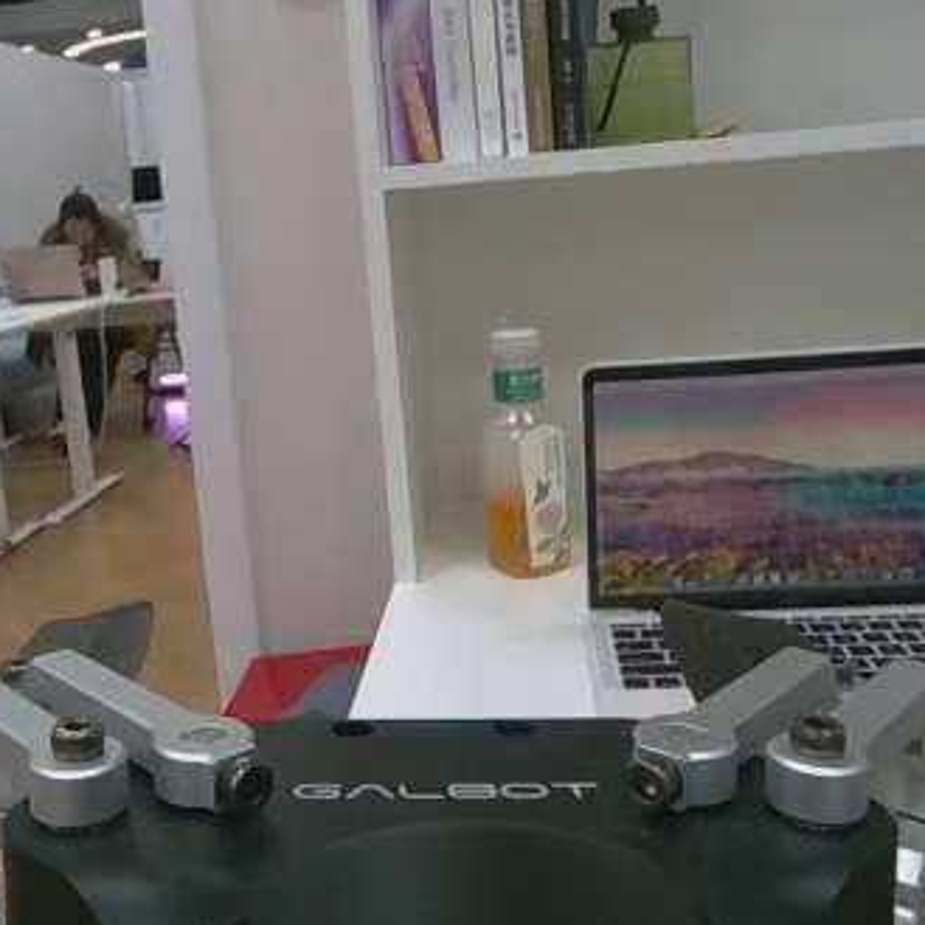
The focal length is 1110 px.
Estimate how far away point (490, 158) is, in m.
0.907
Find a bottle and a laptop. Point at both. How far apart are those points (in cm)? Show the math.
Bottle: pixel (513, 459), depth ≈ 89.7 cm
Laptop: pixel (825, 482), depth ≈ 73.0 cm
Offset in the image plane ≈ 18.4 cm
Depth offset = 89.7 - 73.0 = 16.7 cm
Straight-line distance = √(offset in the image plane² + depth offset²) = √(18.4² + 16.7²) = 24.8 cm
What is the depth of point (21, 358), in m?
5.171
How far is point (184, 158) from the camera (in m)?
1.135
